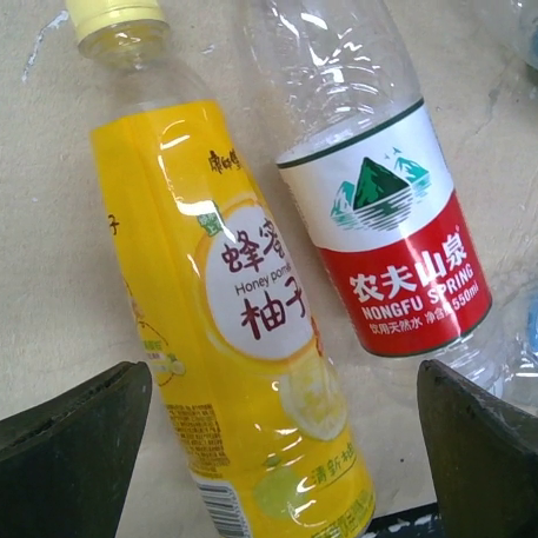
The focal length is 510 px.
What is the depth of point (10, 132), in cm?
18.5
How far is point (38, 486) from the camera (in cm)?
8.6
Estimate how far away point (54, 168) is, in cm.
19.3
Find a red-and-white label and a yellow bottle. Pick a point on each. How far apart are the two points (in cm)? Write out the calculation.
Red-and-white label: at (374, 194), depth ≈ 18.1 cm
Yellow bottle: at (246, 379), depth ≈ 16.9 cm
Gap in the image plane ≈ 7.8 cm
Depth gap = 18.1 - 16.9 = 1.2 cm
Total distance = √(gap in the image plane² + depth gap²) = √(7.8² + 1.2²) = 7.9 cm
